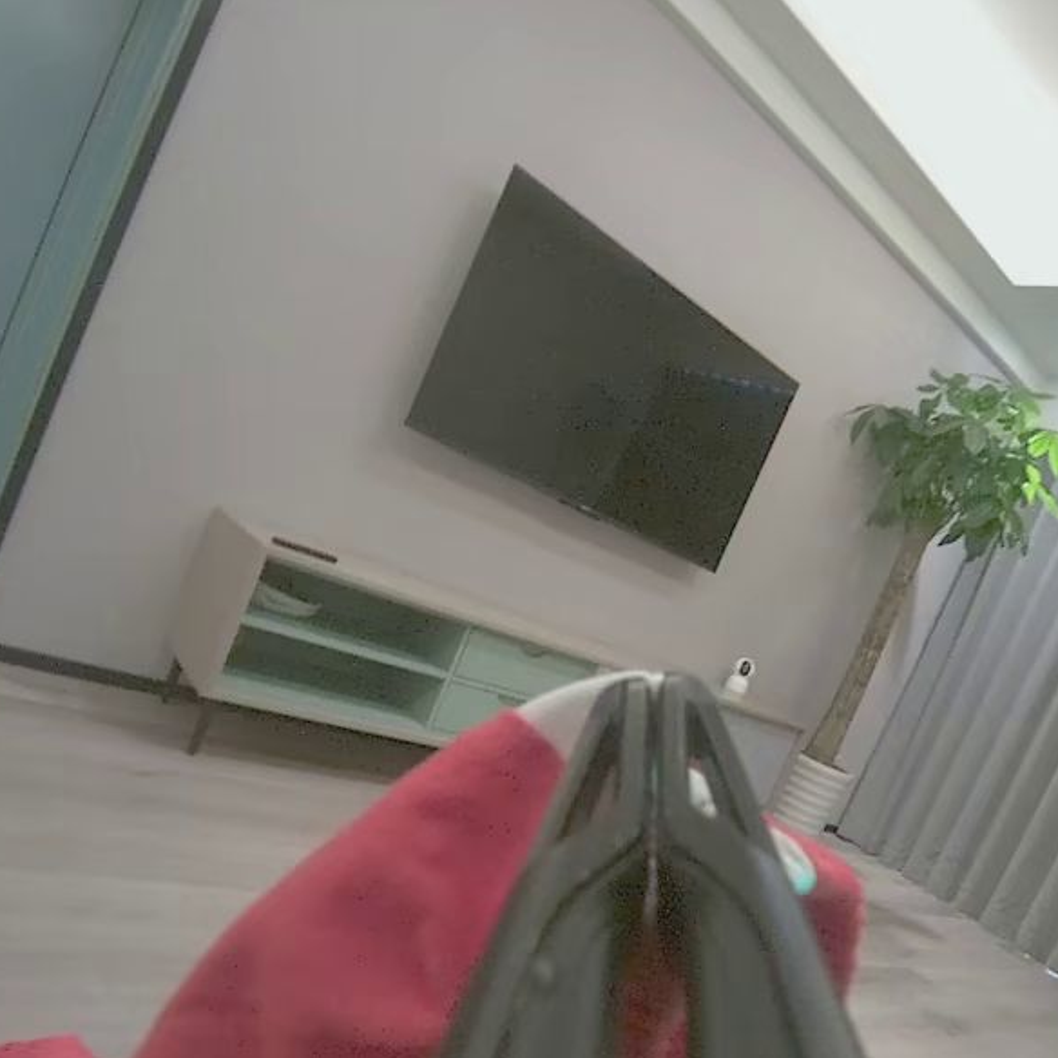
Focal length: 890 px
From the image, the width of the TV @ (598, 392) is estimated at 0.71m.
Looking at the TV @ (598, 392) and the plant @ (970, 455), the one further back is the plant.
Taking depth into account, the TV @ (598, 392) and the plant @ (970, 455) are 1.47m apart.
